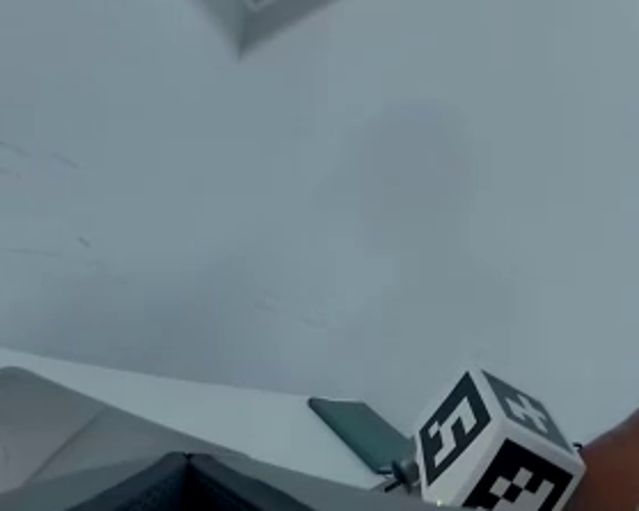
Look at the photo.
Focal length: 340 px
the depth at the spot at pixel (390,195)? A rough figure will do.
86 centimetres
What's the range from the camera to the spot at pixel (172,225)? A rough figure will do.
84 centimetres
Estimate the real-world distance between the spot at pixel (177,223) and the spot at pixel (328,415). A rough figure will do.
60 centimetres
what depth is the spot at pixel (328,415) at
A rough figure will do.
62 centimetres
